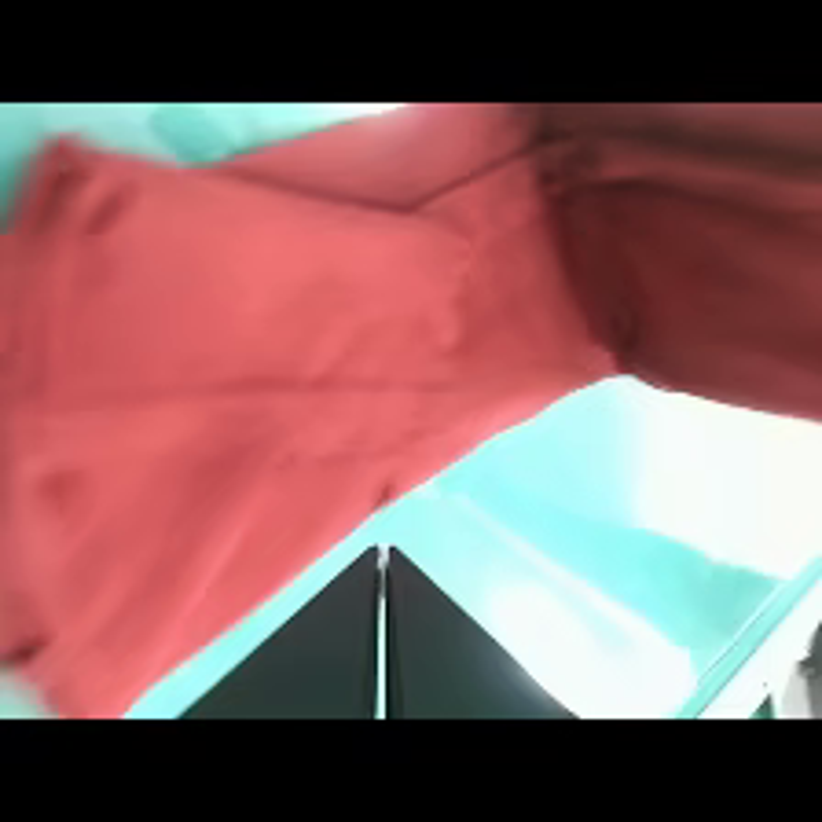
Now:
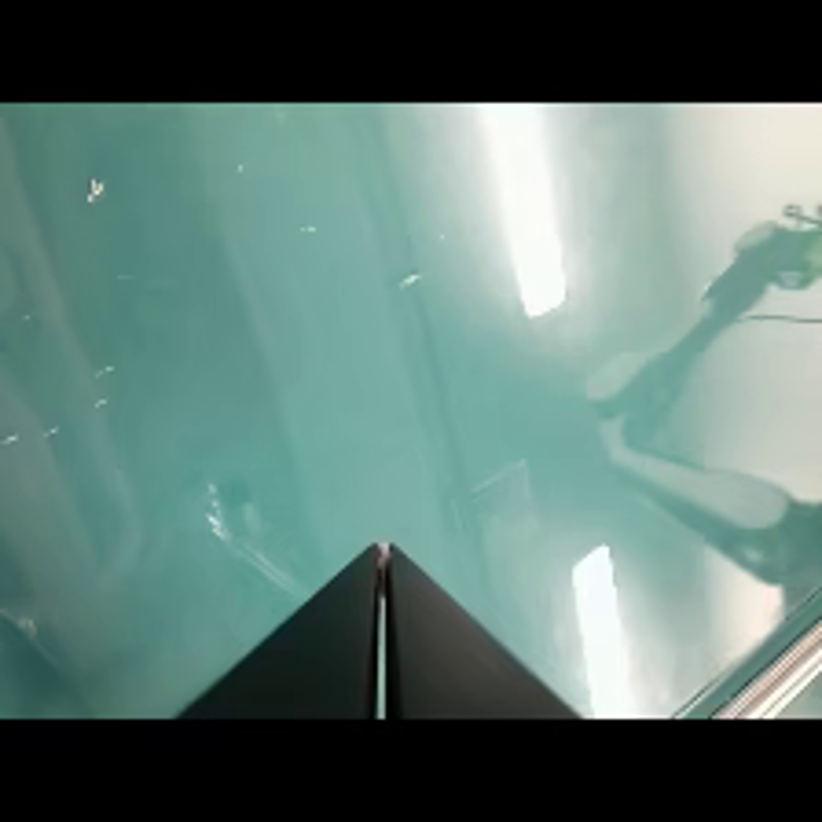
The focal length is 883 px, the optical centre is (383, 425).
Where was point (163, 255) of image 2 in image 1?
out of view
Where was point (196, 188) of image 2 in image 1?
out of view
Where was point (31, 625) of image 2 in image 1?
out of view
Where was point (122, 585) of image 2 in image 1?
out of view
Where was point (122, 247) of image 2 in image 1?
out of view
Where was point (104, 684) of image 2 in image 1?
out of view
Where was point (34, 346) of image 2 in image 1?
out of view
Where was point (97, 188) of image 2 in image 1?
out of view
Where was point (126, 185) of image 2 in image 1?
out of view
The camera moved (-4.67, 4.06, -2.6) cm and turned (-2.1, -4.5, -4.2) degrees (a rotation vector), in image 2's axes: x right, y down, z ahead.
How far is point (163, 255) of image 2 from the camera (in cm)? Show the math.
Same point in image 1: out of view, so can't triangulate
Depth ~ 32.1 cm
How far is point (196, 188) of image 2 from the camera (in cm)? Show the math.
Same point in image 1: out of view, so can't triangulate
Depth ~ 32.2 cm
